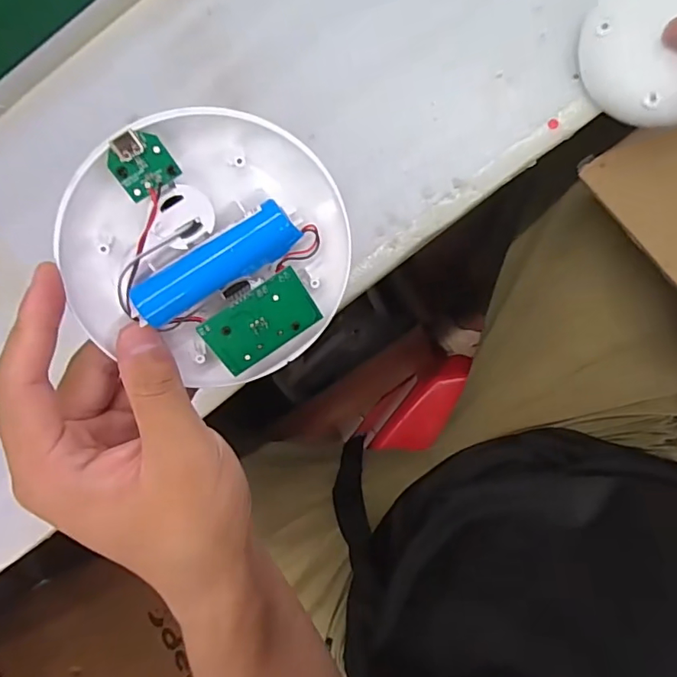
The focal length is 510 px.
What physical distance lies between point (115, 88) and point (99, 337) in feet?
0.970

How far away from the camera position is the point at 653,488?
0.299 meters

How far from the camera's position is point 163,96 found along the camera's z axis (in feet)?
1.310

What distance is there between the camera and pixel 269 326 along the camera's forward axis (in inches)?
8.32

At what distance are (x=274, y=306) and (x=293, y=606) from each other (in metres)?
0.172

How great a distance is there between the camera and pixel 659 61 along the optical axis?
1.082ft

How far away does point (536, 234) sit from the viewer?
0.522 m

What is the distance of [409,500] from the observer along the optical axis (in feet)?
1.423

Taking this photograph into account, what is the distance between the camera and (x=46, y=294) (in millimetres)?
176

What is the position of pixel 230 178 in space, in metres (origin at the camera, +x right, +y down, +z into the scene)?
(-0.042, -0.062, 0.197)

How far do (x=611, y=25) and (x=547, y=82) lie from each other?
0.159 feet

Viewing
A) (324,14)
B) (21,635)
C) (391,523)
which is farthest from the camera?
(21,635)

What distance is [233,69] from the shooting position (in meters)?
0.391

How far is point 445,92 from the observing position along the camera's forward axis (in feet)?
1.228

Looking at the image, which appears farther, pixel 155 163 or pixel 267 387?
pixel 267 387

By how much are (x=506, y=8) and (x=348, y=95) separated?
0.129m

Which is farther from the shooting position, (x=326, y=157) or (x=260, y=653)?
(x=326, y=157)

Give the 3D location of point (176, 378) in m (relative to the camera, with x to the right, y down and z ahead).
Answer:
(-0.065, 0.016, 0.205)

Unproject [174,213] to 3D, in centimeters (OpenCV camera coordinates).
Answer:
(-6.0, -4.6, 18.6)

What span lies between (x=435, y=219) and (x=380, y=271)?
54 millimetres

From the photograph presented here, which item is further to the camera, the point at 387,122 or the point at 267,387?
the point at 267,387

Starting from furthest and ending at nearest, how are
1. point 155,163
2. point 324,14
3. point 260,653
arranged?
point 324,14 → point 260,653 → point 155,163
